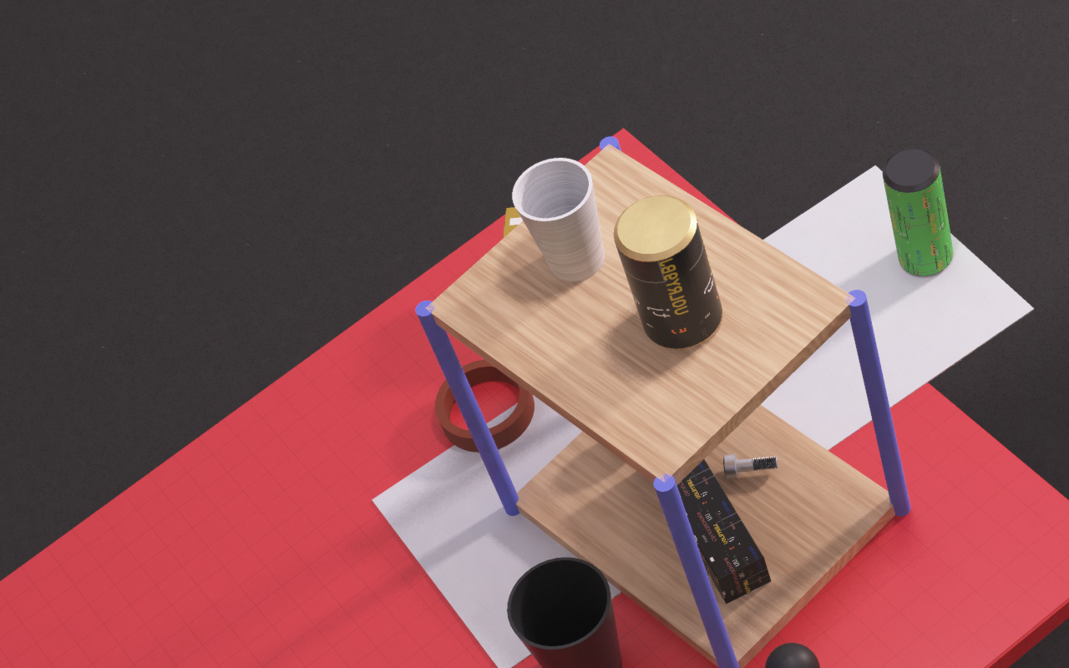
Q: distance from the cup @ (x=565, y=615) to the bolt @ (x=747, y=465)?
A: My estimate is 0.22 m.
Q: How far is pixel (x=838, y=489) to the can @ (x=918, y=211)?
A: Roughly 0.28 m.
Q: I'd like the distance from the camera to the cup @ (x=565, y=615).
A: Roughly 2.14 m.
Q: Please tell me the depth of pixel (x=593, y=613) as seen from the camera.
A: Roughly 2.13 m from the viewpoint.
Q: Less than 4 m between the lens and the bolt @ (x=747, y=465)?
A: Yes
